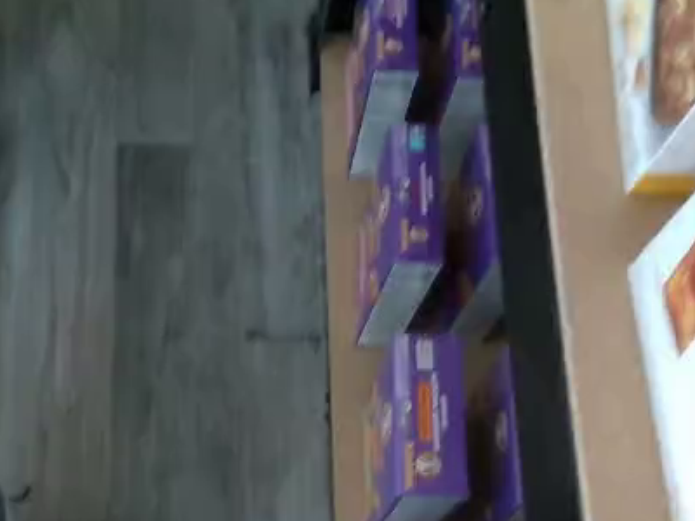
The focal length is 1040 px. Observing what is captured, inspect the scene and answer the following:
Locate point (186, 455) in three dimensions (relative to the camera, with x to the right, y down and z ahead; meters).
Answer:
(-0.168, 0.204, 1.083)

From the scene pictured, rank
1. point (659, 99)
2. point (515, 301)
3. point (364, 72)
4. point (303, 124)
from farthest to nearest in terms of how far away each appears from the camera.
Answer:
point (303, 124) → point (364, 72) → point (515, 301) → point (659, 99)

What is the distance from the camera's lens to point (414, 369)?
86.8 cm

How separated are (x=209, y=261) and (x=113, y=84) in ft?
0.851

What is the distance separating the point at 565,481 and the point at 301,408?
75.4 cm

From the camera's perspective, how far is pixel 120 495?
105.5cm

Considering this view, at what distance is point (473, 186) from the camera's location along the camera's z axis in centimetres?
101.3

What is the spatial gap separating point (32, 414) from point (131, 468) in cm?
11.8

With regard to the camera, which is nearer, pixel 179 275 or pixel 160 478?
pixel 160 478

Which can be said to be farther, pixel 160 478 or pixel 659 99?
pixel 160 478

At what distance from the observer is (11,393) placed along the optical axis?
3.566 ft

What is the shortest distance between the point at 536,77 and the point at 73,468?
77.4cm

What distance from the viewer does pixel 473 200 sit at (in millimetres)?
1013

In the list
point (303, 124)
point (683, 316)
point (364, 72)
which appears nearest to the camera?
point (683, 316)

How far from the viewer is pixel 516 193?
45.9cm

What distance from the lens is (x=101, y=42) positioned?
1300mm

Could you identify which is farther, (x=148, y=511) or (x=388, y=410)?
(x=148, y=511)

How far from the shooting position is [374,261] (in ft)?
3.285

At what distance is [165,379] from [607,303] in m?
0.789

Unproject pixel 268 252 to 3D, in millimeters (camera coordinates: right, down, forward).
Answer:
(-91, -9, 1203)

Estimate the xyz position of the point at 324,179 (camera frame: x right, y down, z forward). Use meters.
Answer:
(-0.026, -0.090, 1.181)

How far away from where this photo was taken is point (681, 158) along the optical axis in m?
0.389

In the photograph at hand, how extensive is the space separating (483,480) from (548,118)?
0.575 m
